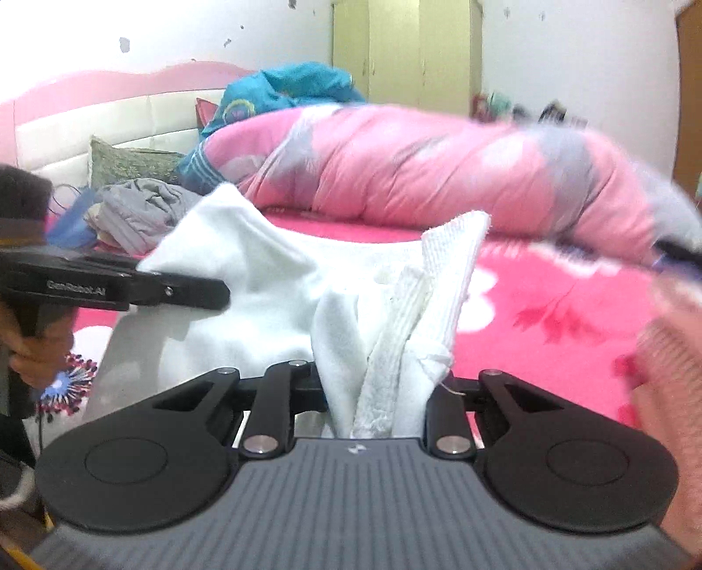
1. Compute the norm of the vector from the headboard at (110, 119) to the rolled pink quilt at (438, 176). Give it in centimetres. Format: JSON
{"estimate_cm": 130.0}
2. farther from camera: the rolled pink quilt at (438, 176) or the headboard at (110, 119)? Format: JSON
{"estimate": "headboard"}
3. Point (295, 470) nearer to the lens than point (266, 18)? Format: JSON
{"estimate": true}
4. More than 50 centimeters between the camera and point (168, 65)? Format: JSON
{"estimate": true}
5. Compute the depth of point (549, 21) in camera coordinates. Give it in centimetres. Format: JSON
{"estimate_cm": 158.9}
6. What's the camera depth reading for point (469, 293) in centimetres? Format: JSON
{"estimate_cm": 49.1}
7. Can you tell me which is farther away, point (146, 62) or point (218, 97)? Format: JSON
{"estimate": "point (218, 97)"}
